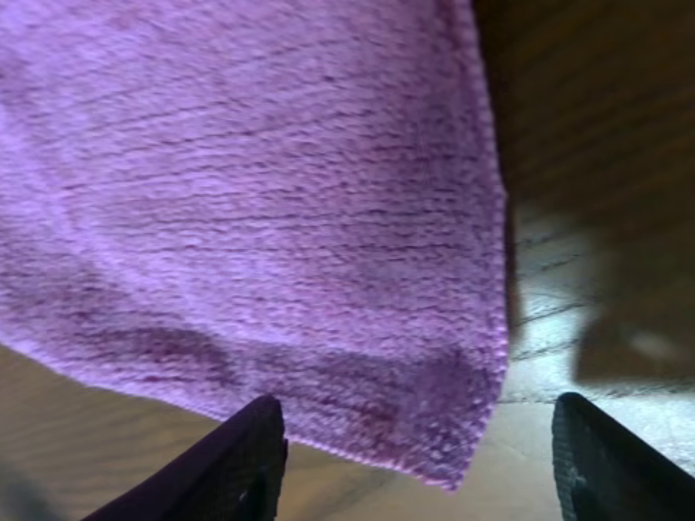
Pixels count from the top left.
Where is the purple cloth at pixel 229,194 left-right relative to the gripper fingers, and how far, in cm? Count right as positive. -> -4.8
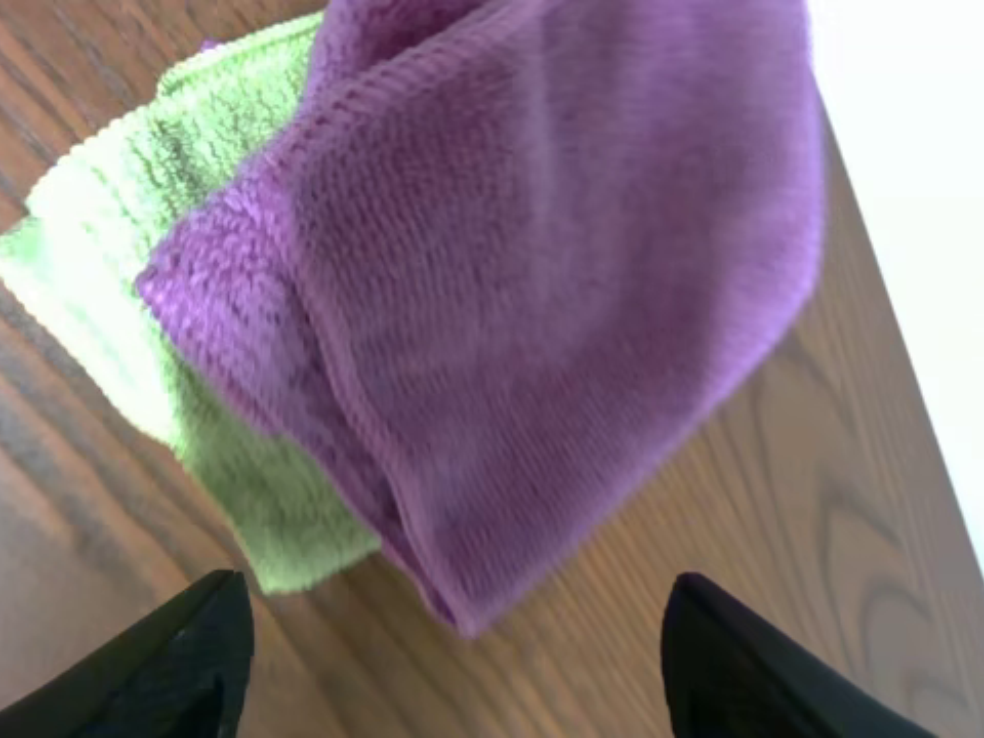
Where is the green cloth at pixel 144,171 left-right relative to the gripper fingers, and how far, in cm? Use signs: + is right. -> -5.7
